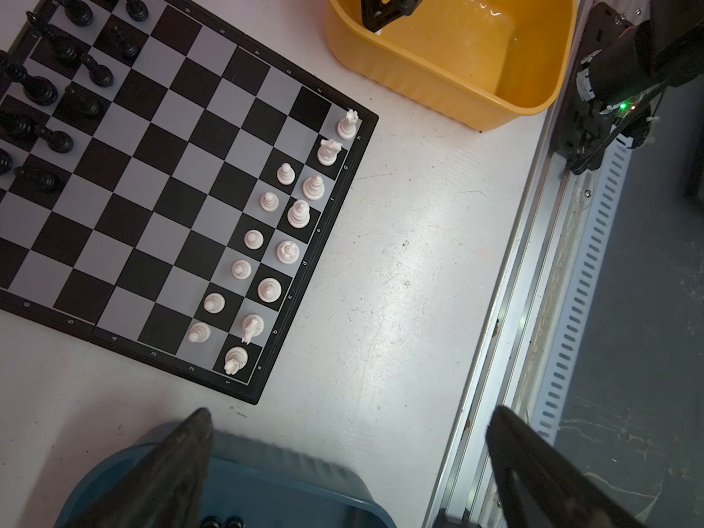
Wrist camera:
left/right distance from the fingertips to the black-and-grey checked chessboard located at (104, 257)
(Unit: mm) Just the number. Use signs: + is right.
-194
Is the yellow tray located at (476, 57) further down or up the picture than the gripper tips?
Up.
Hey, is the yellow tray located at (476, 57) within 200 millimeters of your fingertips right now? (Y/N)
N.
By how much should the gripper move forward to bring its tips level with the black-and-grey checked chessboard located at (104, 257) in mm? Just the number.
155
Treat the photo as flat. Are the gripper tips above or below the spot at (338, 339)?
Below.
